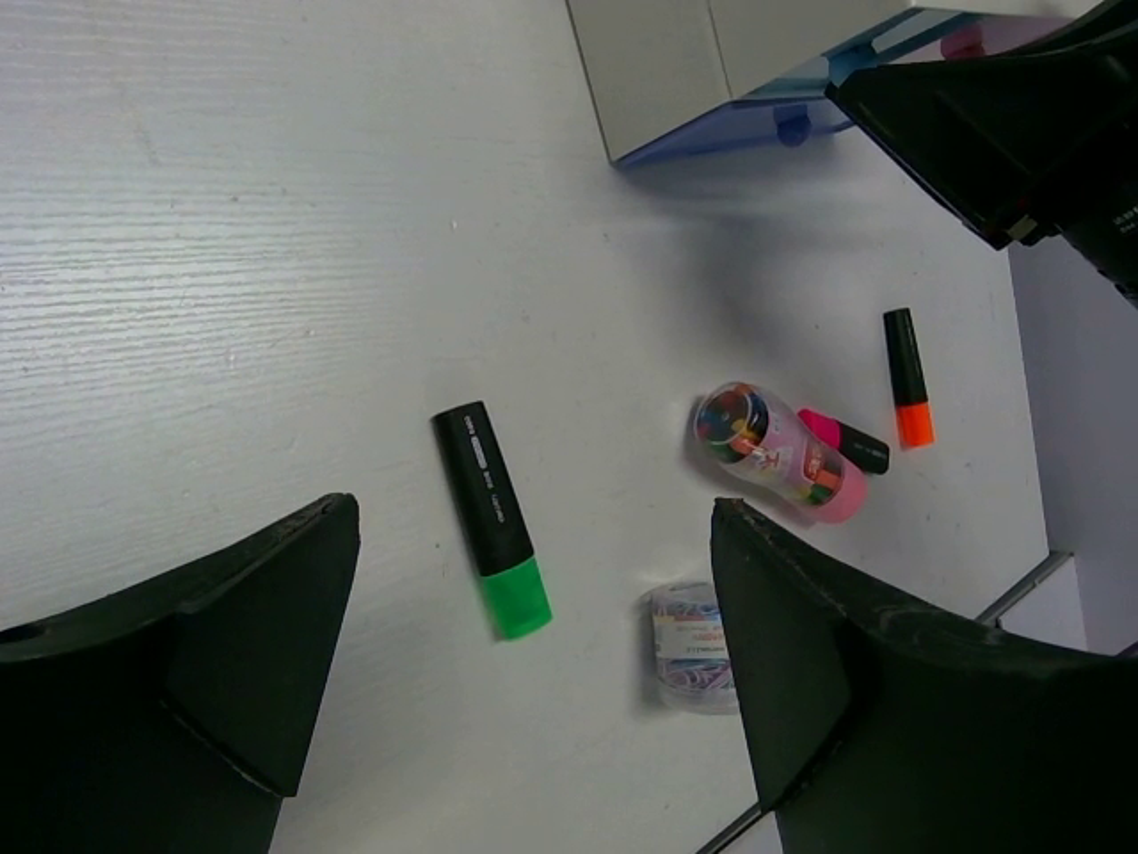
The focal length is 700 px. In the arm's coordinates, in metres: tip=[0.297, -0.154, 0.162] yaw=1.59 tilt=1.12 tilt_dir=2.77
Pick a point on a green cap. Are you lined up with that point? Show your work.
Green cap: pixel (516, 591)
Spot straight below the gripper: (303, 508)
Offset right in the picture ≈ 0.088 m
Offset up in the picture ≈ -0.037 m
Picture right, in the arm's axes = (cos(yaw), sin(yaw)) = (cos(1.59), sin(1.59)) = (-0.019, 1.000)
Picture up, in the arm's axes = (-sin(yaw), cos(yaw)) = (-1.000, -0.019)
Move = offset right × picture right + offset up × picture up = 0.088 × (-0.019, 1.000) + (-0.037) × (-1.000, -0.019) = (0.035, 0.089) m
Target = tip + move = (0.297, -0.154) + (0.035, 0.089) = (0.332, -0.065) m
Distance to move = √(0.035² + 0.089²) = 0.096 m
Lined up (within 0.02 m)? 0.096 ≥ 0.02, so no
